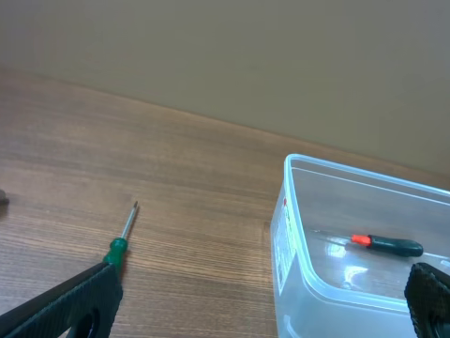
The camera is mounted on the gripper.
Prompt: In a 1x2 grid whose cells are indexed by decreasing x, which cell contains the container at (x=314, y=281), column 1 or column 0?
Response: column 0

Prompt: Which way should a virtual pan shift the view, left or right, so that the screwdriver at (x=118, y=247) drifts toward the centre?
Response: left

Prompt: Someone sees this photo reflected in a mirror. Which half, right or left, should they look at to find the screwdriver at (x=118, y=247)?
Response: right

